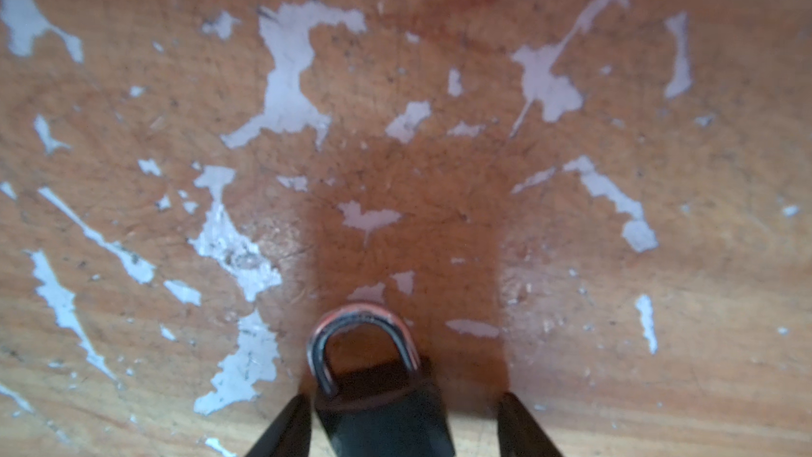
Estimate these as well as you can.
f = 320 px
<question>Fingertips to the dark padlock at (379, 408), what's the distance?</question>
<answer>It's 0.6 inches.</answer>
